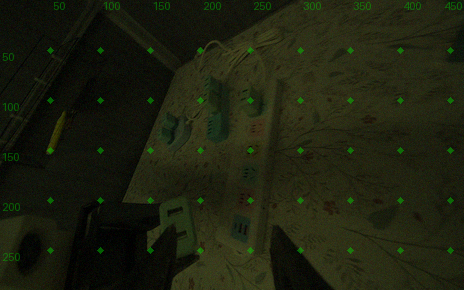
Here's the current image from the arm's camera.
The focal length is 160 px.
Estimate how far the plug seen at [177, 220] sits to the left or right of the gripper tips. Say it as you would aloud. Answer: Left four centimetres.
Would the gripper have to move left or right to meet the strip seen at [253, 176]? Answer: Right.
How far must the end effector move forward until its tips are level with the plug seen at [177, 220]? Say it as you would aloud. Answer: Three centimetres.
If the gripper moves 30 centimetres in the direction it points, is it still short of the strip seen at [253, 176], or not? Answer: No.
